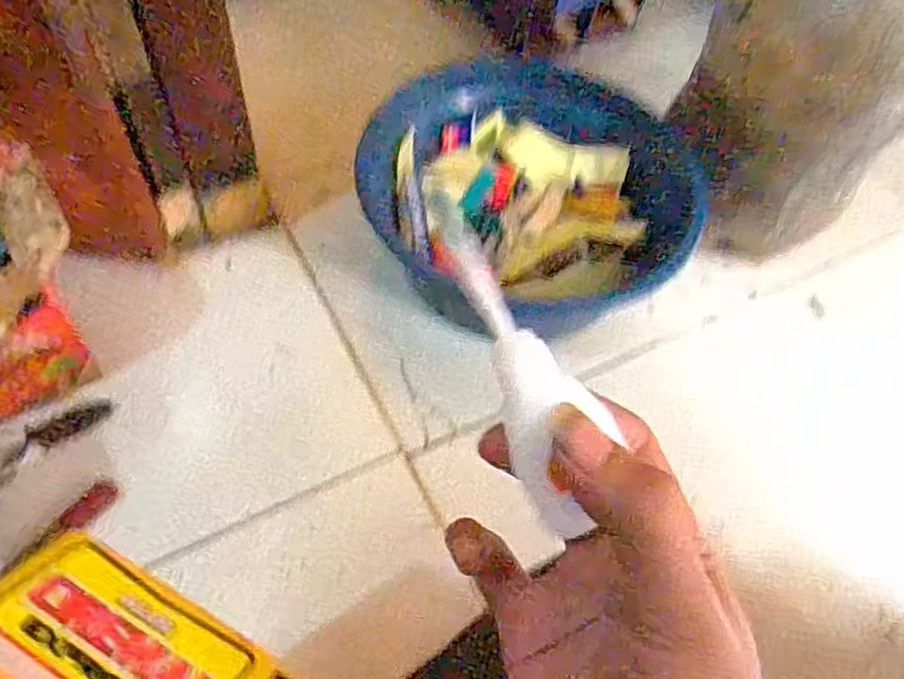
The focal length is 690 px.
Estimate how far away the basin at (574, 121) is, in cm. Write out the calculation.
Edge pixels: (355, 192), (706, 192)
Real size ≈ 40.0 cm
Size in the image = 706 - 355 = 351 px
Distance from the camera = focal length × real size / size in the image = 690 × 40.0 / 351 = 78.6 cm
